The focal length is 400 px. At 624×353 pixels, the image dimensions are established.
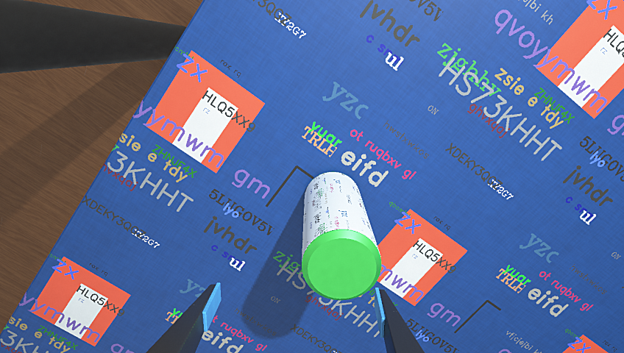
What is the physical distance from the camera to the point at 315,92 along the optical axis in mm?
361

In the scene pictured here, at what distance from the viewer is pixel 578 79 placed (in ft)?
1.174

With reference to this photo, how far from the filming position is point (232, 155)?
1.243ft

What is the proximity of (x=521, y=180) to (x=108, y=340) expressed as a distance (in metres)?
0.462

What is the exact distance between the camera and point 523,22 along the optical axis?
34.3cm

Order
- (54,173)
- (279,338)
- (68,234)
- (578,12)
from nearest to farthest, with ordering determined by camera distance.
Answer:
(578,12) < (68,234) < (279,338) < (54,173)

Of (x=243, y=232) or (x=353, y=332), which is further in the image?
(x=353, y=332)

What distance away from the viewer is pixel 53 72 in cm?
121.2

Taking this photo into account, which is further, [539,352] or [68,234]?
[539,352]

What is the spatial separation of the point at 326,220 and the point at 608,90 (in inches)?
11.39

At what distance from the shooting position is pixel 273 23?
1.127 feet

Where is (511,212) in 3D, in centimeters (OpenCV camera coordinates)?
(19.6, 3.5, 39.7)

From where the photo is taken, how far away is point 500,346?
446mm

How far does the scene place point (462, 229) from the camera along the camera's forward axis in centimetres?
40.2

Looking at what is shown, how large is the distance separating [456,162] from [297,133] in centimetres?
15.2

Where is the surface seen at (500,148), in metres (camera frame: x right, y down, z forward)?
(0.175, -0.026, 0.377)

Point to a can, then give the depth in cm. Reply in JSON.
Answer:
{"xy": [338, 239], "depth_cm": 25.7}

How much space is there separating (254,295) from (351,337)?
11.6cm
